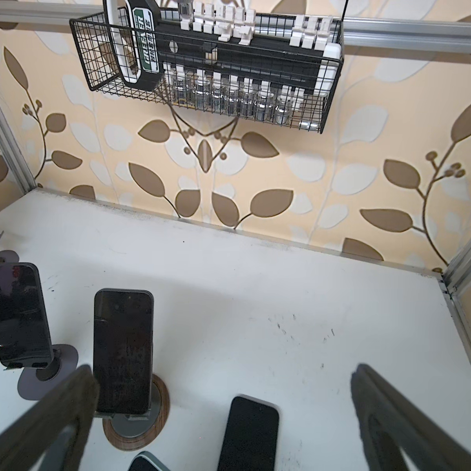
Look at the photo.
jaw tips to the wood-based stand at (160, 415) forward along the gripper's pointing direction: 6 inches
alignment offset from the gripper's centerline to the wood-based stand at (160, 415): Left: 3 inches and down: 12 inches
